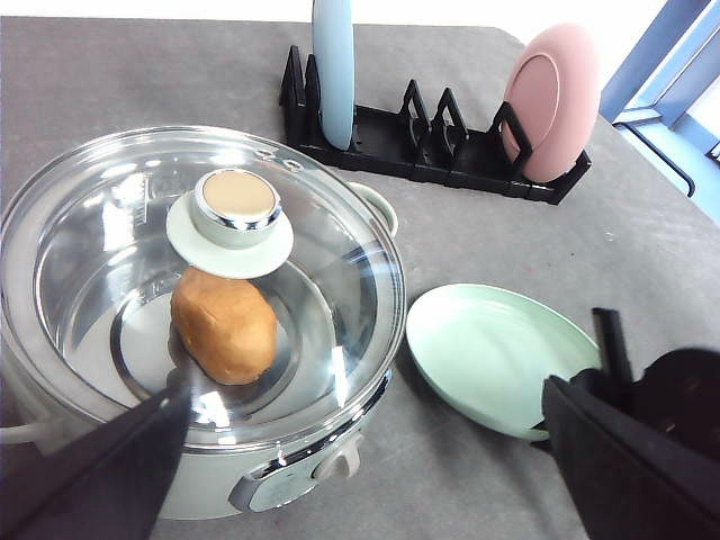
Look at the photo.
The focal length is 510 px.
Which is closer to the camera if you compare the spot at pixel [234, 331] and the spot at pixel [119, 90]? spot at pixel [234, 331]
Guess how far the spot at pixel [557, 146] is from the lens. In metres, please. 0.648
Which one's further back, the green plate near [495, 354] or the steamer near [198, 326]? green plate
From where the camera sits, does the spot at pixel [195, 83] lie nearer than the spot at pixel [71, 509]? Nope
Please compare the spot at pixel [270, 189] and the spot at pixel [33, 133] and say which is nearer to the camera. spot at pixel [270, 189]
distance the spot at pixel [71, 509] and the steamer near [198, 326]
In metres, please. 0.274
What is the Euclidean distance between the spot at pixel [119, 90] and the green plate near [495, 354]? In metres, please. 0.519
